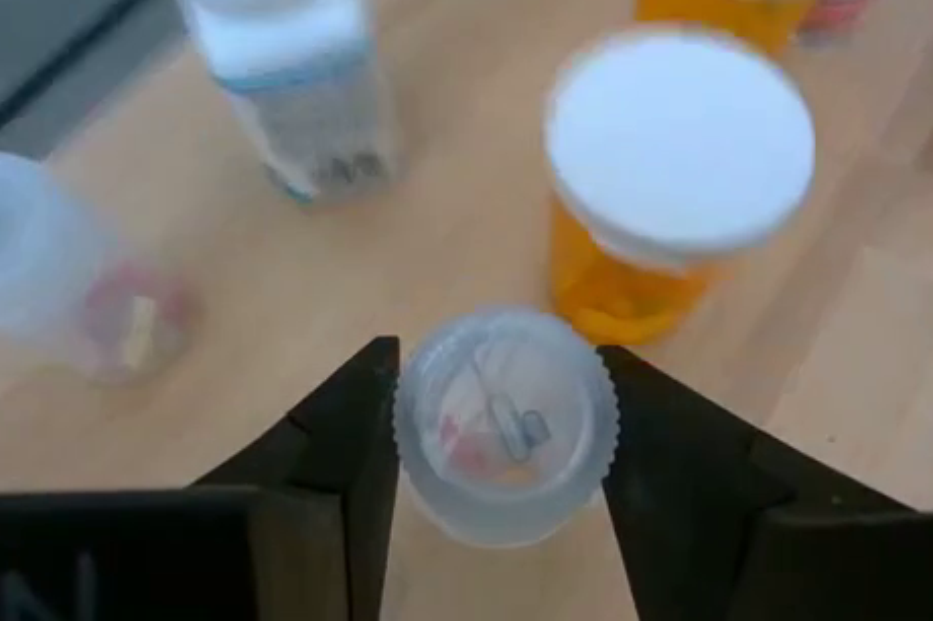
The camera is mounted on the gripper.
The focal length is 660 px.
### How far away does the white cap at (x=678, y=120) sit from the point where this was shot? I need it in meters.
Roughly 0.115 m.

### Tell me the width of the white cap at (x=678, y=120) in the real world. I need it in meters.
Roughly 0.045 m.

